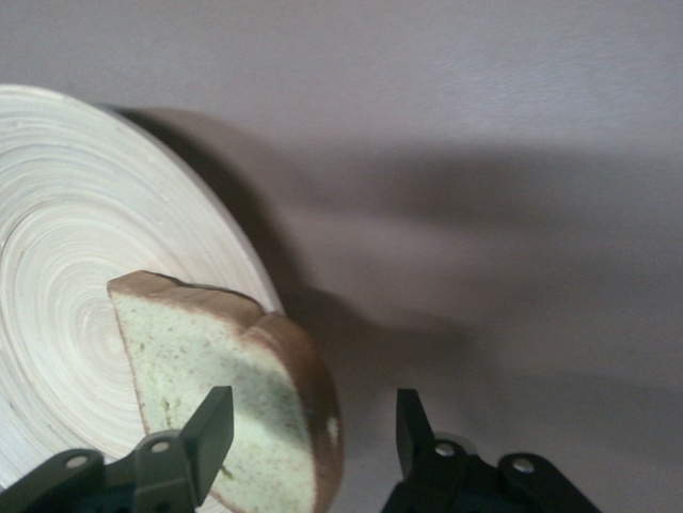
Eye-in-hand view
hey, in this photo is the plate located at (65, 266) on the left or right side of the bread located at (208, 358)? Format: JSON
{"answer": "left"}
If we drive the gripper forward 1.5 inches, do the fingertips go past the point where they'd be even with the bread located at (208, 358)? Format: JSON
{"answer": true}
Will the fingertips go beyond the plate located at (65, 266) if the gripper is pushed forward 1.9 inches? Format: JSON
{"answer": false}
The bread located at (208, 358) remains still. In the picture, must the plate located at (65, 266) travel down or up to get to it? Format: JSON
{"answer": "down"}
